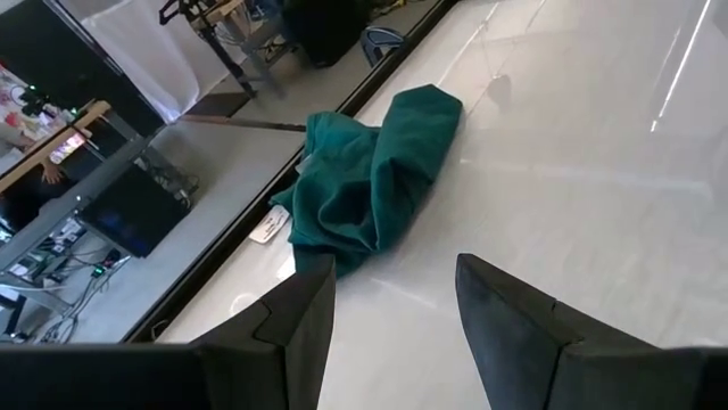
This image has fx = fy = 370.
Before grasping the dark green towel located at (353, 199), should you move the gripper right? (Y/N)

N

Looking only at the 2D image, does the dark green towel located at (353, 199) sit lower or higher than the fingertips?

higher

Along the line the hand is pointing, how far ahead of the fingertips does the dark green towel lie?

19.7 cm

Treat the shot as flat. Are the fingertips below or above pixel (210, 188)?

below

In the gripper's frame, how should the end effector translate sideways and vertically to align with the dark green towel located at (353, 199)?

2.2 cm to the left, 4.4 cm down

